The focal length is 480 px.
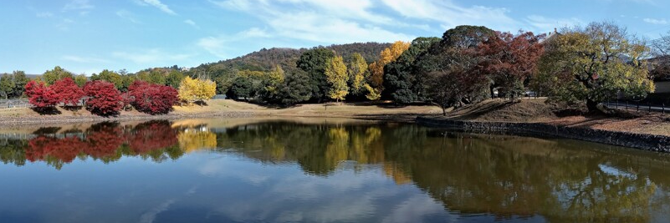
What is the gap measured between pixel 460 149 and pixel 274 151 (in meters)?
9.14

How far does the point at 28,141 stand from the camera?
29.0 m

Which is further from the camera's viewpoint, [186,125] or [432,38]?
[432,38]

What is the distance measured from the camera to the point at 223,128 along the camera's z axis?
40403mm

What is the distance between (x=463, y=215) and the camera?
1105cm

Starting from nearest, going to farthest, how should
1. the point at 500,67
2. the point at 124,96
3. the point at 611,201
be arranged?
the point at 611,201
the point at 500,67
the point at 124,96

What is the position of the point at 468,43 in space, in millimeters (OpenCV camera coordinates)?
(14832, -7634, 53525)

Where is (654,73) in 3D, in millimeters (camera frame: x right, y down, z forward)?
(25761, -3126, 39538)

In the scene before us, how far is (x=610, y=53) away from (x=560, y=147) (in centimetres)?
765

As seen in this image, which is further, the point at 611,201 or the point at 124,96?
the point at 124,96

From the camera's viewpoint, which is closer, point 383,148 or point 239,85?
point 383,148

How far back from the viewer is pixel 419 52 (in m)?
61.7

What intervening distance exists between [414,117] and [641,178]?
3331cm

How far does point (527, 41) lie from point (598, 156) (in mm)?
17924

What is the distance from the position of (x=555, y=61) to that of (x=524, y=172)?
14.6 m

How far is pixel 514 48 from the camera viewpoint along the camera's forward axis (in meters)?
36.1

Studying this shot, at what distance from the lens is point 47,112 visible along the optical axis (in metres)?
48.5

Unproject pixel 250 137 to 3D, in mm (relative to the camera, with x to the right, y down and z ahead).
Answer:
(-5648, 1725, 31751)

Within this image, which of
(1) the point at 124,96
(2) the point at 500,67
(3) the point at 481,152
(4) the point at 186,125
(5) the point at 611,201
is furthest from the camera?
(1) the point at 124,96

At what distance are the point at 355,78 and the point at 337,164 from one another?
47210 millimetres

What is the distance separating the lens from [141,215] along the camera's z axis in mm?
11164

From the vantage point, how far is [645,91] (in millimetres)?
26738

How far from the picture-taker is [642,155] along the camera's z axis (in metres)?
20.7
